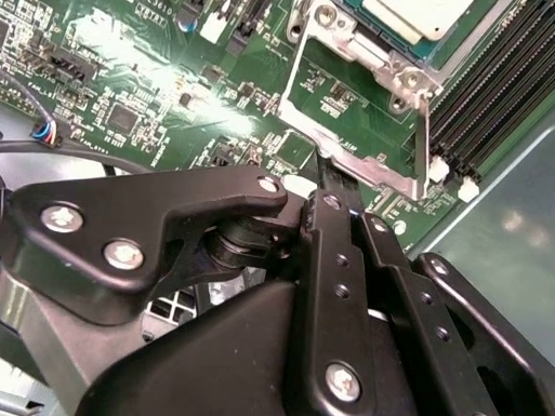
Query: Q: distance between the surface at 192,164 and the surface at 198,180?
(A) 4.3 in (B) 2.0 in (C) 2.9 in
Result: A
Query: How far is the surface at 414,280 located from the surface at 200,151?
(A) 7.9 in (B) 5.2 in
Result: B
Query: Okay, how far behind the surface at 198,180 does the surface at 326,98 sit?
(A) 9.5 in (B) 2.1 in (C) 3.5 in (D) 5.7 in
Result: C
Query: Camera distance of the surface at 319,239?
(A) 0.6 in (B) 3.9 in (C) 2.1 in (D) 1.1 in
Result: B
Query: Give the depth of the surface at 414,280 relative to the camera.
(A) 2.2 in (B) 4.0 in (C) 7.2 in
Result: B
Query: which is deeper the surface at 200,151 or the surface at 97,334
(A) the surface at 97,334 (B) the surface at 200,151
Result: B
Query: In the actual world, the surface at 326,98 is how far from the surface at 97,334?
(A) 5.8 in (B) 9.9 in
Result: A
